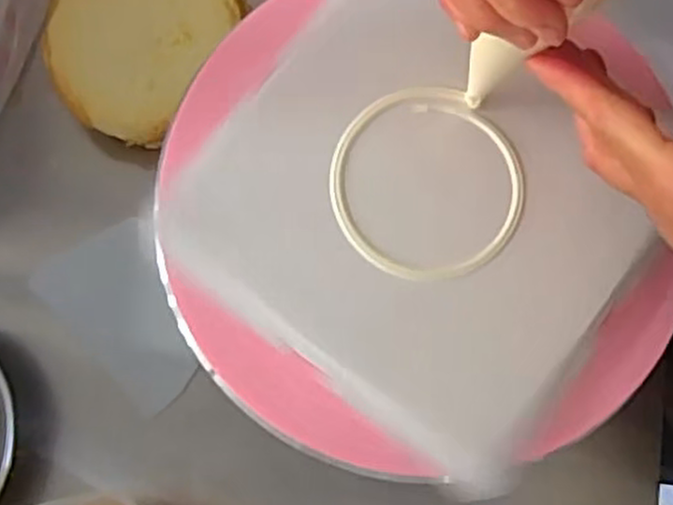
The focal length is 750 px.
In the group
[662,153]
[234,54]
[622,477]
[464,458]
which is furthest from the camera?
[622,477]

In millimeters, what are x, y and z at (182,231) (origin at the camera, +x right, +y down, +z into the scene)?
(-80, -11, 388)

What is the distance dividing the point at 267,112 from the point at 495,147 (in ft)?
0.407

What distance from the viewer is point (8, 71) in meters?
0.564

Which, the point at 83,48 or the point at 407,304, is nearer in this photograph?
the point at 407,304

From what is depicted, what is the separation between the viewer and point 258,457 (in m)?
0.472

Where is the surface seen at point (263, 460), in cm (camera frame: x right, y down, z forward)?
(-4.6, 13.1, 47.1)

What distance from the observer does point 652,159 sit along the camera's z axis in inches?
11.81

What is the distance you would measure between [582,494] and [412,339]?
208mm

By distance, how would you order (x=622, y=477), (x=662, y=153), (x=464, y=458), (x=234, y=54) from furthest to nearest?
1. (x=622, y=477)
2. (x=234, y=54)
3. (x=464, y=458)
4. (x=662, y=153)

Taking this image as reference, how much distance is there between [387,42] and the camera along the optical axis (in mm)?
409

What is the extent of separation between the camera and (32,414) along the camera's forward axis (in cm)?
54.9

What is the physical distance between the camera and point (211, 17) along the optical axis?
52.3 cm

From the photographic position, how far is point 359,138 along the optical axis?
404 millimetres

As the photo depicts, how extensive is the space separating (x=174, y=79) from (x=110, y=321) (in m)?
0.172

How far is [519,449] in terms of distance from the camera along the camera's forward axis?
38.4cm

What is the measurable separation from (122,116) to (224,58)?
0.124m

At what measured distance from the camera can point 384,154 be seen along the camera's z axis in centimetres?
40.5

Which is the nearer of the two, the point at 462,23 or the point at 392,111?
the point at 462,23

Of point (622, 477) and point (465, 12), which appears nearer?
point (465, 12)

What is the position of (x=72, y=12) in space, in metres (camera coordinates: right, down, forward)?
(-0.183, -0.166, 0.517)

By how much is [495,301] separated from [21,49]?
40.9 centimetres

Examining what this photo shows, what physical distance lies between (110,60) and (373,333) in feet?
0.913
